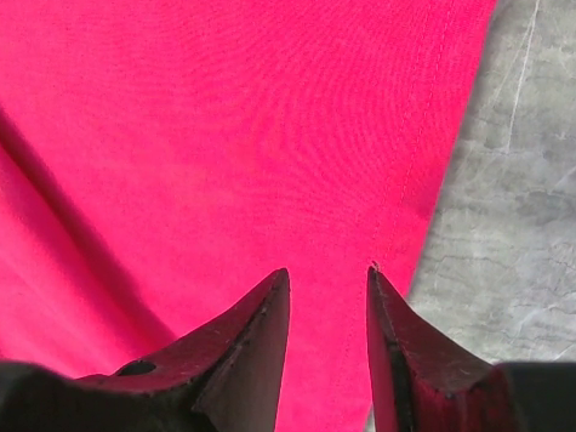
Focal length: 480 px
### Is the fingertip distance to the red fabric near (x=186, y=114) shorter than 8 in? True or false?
True

